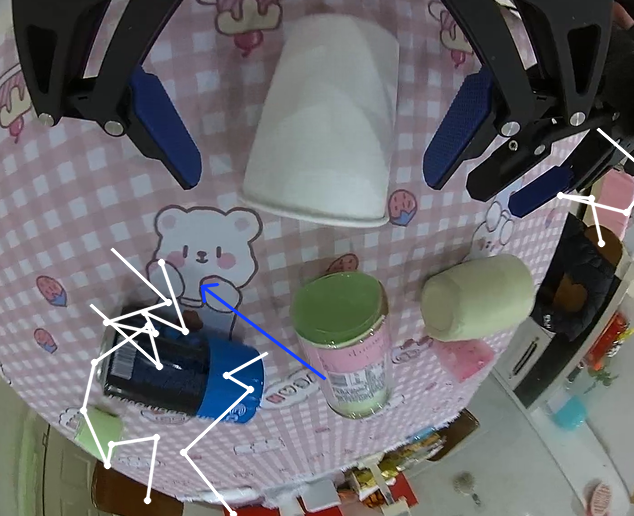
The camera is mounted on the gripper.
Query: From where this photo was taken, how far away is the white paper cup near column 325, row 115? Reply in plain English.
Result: The white paper cup near column 325, row 115 has a depth from the camera of 0.097 m.
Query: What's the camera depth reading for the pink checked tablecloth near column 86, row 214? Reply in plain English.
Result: From the viewpoint of this photo, the pink checked tablecloth near column 86, row 214 is 0.126 m away.
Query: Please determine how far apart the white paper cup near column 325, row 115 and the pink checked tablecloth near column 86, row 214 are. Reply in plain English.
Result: The vector from the white paper cup near column 325, row 115 to the pink checked tablecloth near column 86, row 214 has a length of 0.150 m.
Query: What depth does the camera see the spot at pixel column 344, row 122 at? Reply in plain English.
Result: The image puts the spot at pixel column 344, row 122 at a depth of 0.098 m.
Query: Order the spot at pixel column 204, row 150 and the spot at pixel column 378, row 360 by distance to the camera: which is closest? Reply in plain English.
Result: From the camera's viewpoint, the closer of the spot at pixel column 204, row 150 and the spot at pixel column 378, row 360 is the spot at pixel column 204, row 150.
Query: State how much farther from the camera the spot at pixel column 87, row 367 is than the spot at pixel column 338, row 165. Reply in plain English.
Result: Taking the spot at pixel column 338, row 165 as the reference, the spot at pixel column 87, row 367 is farther away by 0.079 m.
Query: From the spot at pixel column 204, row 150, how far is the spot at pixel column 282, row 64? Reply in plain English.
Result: The distance separating the spot at pixel column 204, row 150 and the spot at pixel column 282, row 64 is roughly 0.064 m.
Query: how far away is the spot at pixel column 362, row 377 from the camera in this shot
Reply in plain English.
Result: In this image, the depth of the spot at pixel column 362, row 377 is roughly 0.180 m.
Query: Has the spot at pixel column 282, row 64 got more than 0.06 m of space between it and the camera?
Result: Yep.
